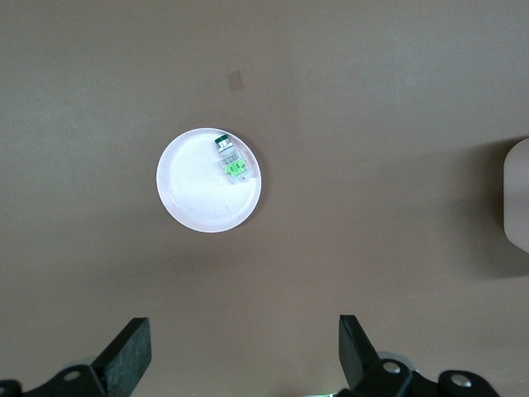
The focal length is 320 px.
The breadth of the plate located at (199, 194) is about 185 millimetres.
